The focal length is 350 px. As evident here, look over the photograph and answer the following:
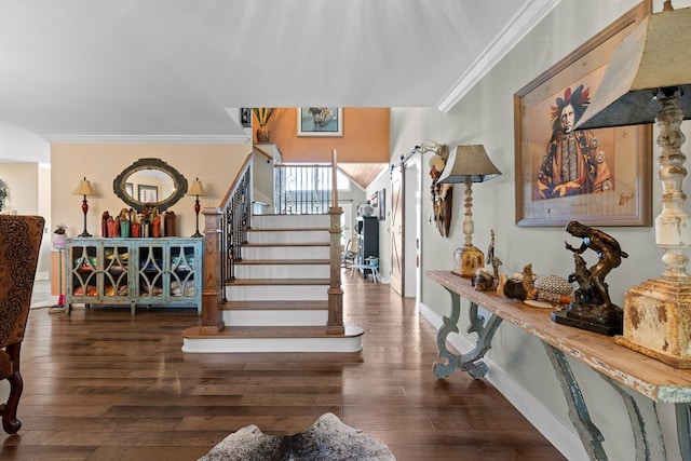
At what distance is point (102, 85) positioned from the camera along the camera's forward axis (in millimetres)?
3225

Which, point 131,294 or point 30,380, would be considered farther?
point 131,294

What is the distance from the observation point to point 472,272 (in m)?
2.31

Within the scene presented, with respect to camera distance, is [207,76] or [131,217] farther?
[131,217]

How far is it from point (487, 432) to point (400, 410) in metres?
0.49

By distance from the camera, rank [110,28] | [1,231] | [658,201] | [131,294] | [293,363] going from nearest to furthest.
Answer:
[658,201] < [1,231] < [110,28] < [293,363] < [131,294]

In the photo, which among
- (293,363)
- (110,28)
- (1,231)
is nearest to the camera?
(1,231)

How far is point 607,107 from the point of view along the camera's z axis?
2.90 ft

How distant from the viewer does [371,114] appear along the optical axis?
22.8 feet

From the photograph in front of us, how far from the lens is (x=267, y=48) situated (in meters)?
2.54

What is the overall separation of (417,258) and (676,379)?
157 inches

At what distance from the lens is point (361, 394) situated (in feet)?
7.61

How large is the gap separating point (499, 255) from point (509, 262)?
144 mm

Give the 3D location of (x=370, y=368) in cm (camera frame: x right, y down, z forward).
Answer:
(19, 106, 273)

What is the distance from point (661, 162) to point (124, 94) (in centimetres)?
405

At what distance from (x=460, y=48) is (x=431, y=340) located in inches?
98.5

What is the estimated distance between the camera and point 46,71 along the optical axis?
293 centimetres

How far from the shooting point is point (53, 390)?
7.87 ft

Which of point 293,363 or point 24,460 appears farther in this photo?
point 293,363

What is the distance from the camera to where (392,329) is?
12.3 feet

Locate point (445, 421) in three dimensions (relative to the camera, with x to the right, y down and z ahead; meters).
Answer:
(0.57, 1.08, 2.01)

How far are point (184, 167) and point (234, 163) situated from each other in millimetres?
727

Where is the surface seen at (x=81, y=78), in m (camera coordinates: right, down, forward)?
(-2.27, -1.31, 3.06)
